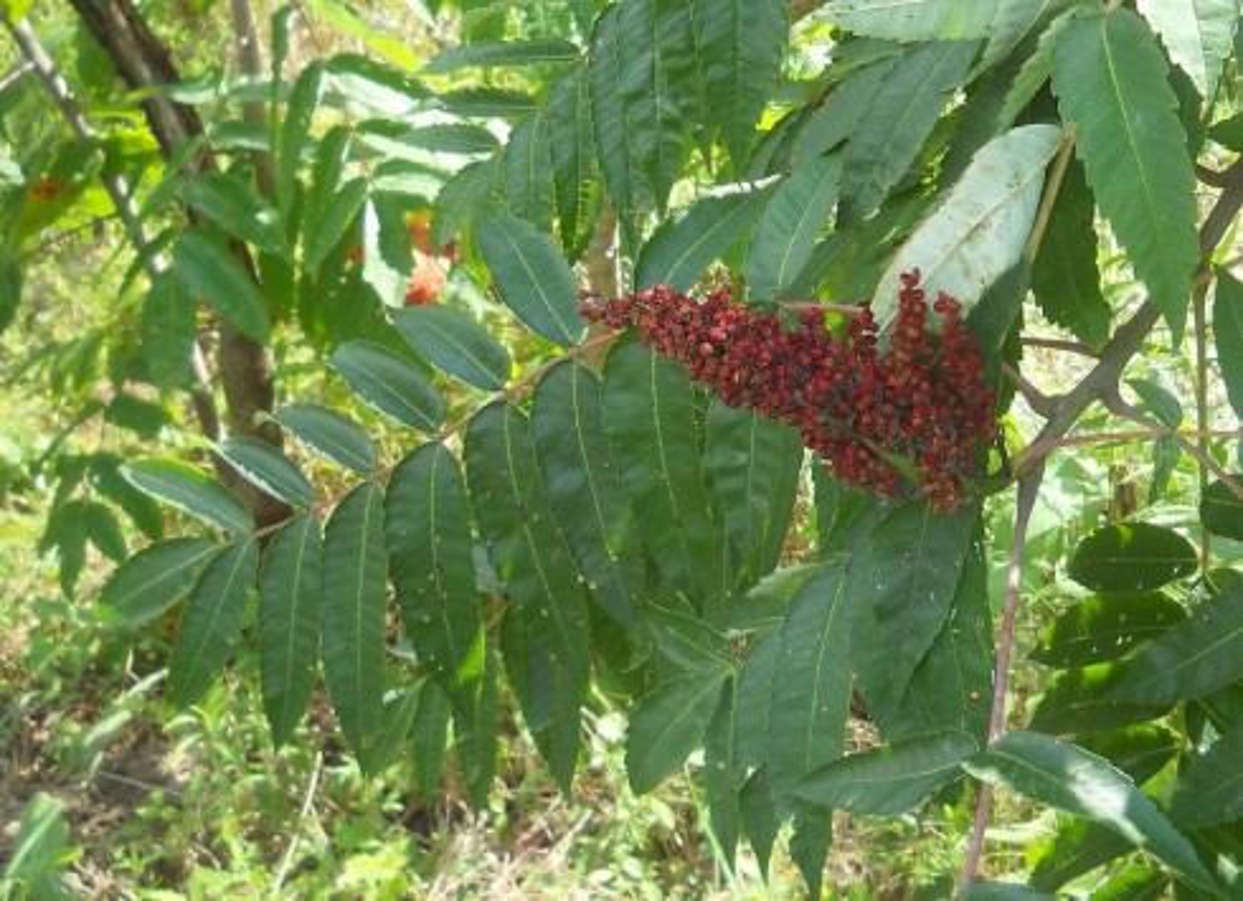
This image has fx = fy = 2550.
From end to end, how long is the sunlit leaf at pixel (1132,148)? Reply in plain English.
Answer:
My estimate is 7.5 cm.
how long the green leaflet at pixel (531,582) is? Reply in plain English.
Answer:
around 11.1 cm
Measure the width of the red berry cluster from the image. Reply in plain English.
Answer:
I'd put it at 4.9 cm.
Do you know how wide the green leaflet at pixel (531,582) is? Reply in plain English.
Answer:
2.1 cm, roughly.
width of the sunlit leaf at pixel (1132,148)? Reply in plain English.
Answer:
Roughly 2.4 cm.
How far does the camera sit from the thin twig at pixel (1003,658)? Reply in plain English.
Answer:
Its depth is about 62.8 cm.
